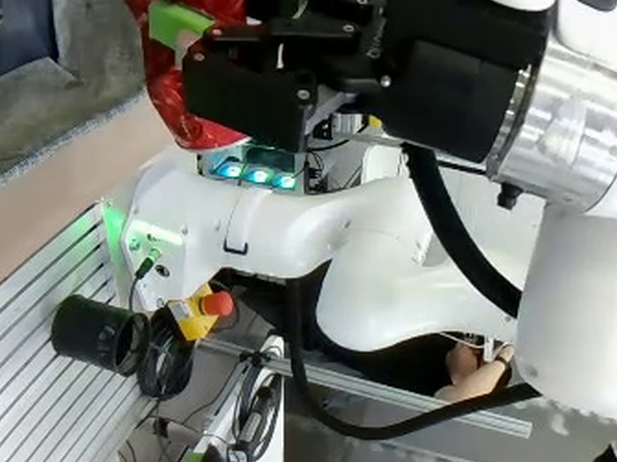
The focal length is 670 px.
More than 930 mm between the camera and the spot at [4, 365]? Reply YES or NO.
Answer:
NO
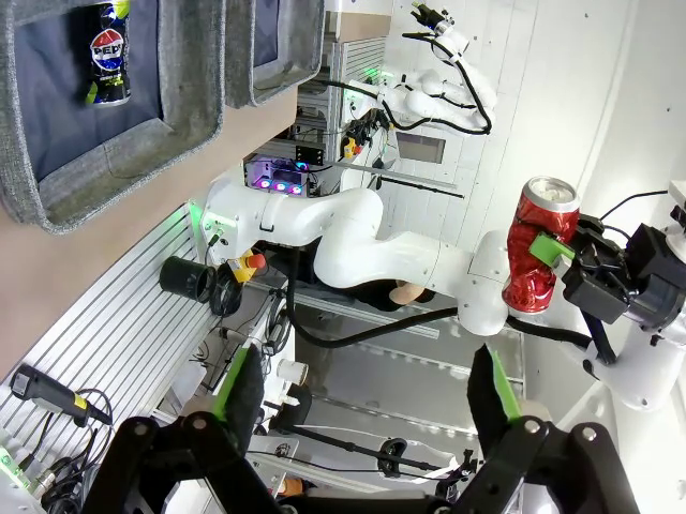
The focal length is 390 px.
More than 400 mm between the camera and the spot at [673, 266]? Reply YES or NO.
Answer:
NO
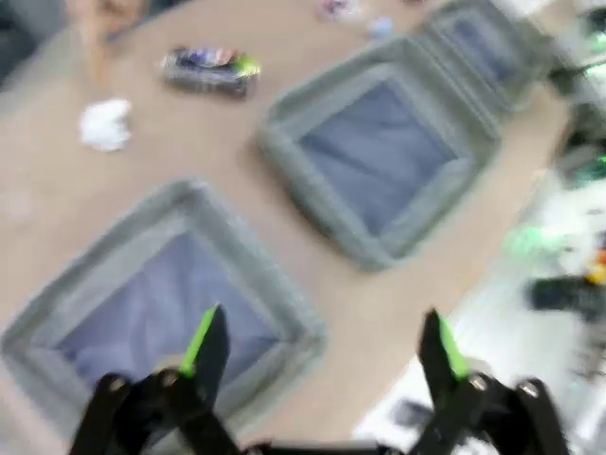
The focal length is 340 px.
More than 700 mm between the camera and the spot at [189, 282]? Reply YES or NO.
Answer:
NO
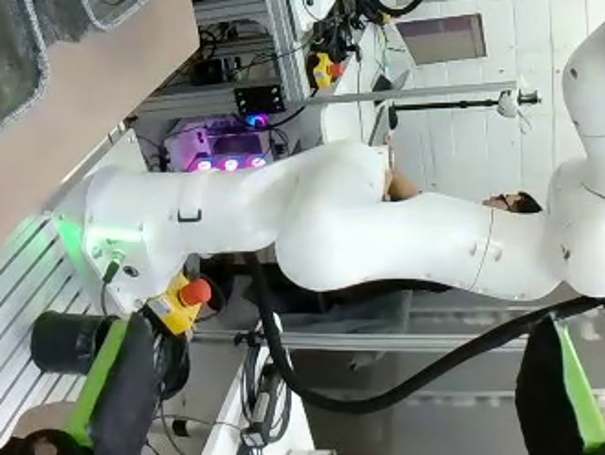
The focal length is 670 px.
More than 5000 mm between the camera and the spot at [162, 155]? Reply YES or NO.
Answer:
NO
